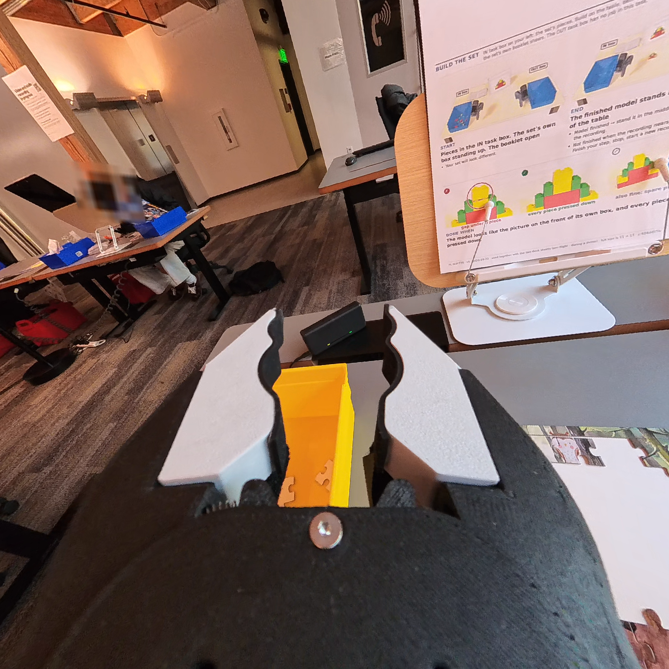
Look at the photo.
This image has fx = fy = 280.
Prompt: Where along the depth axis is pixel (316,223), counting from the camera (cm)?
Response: 349.0 cm

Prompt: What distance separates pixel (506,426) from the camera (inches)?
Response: 2.9 in

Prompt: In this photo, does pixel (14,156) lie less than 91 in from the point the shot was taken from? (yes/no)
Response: no

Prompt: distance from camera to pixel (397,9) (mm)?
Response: 2941 mm

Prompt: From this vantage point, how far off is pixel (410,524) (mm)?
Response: 51 mm

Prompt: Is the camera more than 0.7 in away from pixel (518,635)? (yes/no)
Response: yes

